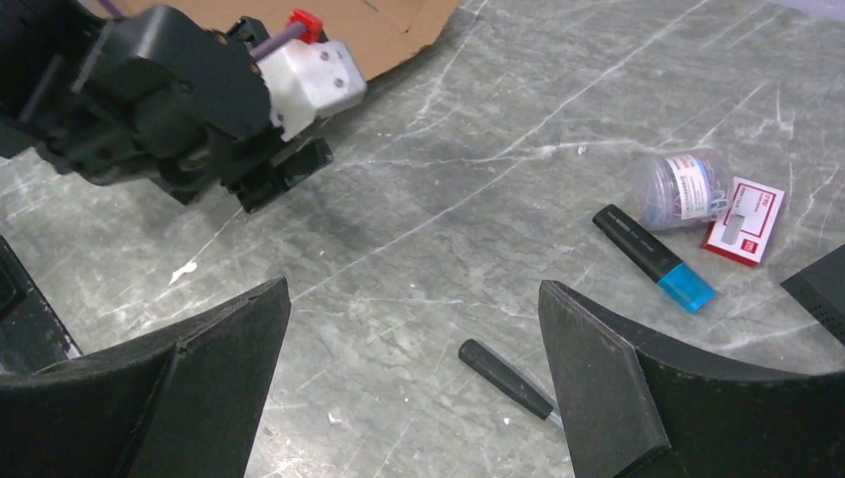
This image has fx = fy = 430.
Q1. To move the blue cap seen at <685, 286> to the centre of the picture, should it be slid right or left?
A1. left

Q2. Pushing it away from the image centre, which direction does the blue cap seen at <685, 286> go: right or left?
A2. right

